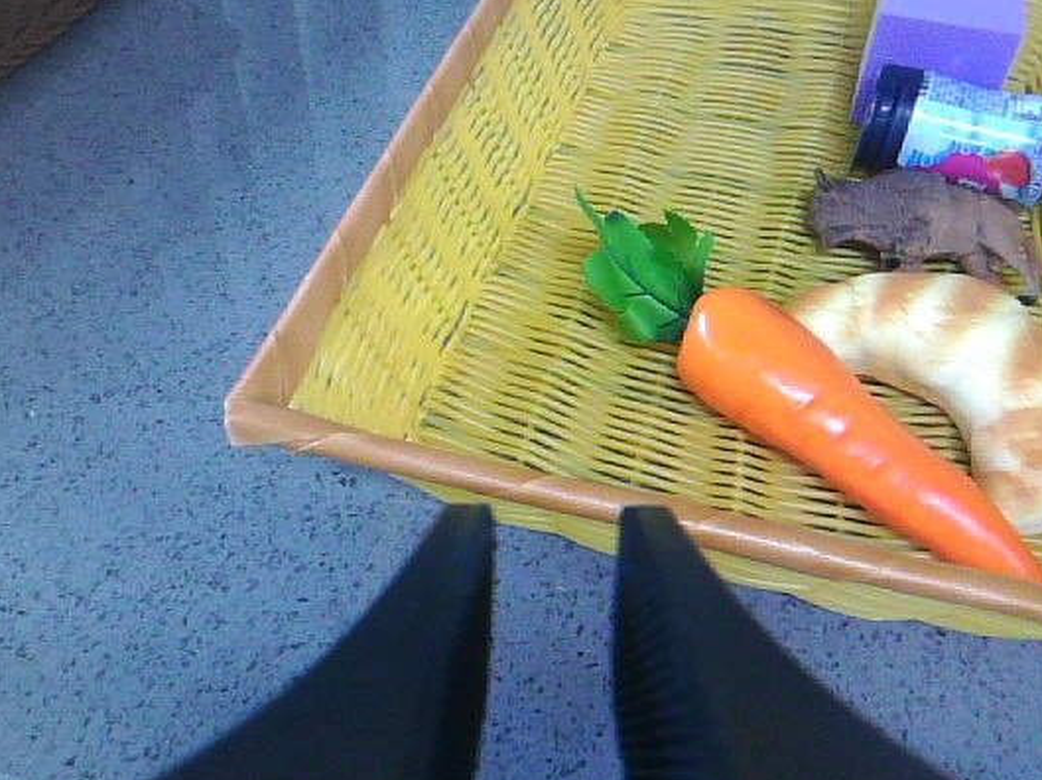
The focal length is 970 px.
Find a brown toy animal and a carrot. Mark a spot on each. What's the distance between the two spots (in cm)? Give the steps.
Brown toy animal: at (926, 219), depth ≈ 38.0 cm
Carrot: at (836, 422), depth ≈ 30.4 cm
Offset in the image plane ≈ 9.3 cm
Depth offset = 38.0 - 30.4 = 7.6 cm
Distance = √(offset in the image plane² + depth offset²) = √(9.3² + 7.6²) = 12.0 cm
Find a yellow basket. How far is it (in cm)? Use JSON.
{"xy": [404, 450], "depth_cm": 23.7}
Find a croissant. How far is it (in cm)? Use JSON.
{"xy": [968, 373], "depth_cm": 32.1}
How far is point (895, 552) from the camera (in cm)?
23.0
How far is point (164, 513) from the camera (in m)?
0.32
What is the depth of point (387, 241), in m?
0.31
